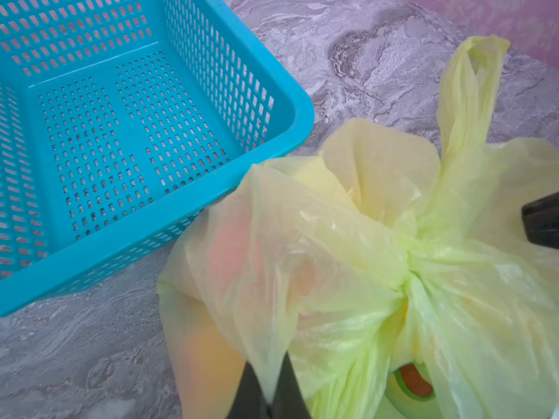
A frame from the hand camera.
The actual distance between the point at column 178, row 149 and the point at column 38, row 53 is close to 0.219 metres.
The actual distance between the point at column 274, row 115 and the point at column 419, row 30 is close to 0.366 metres.
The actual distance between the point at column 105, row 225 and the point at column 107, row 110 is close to 0.150 metres.
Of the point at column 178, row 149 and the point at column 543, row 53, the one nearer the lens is the point at column 178, row 149.
